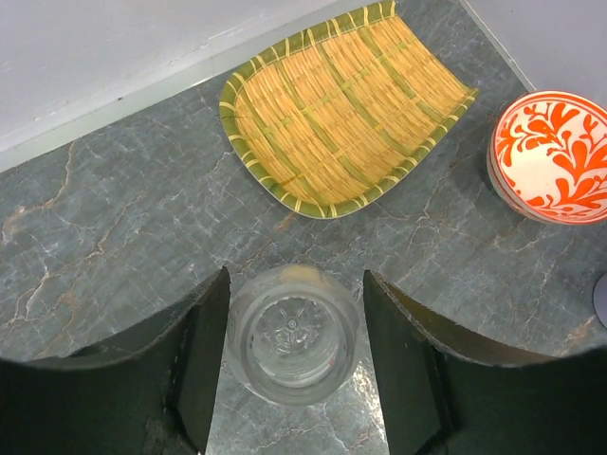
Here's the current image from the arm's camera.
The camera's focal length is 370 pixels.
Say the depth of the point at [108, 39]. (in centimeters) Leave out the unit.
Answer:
31.0
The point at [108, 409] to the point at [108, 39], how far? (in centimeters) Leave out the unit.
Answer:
34.2
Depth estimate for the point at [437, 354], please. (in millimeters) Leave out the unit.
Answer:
72
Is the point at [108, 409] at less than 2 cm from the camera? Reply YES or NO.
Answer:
NO
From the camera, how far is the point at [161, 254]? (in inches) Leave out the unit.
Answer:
12.6
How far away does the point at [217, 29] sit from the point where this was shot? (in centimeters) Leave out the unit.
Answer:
36.2
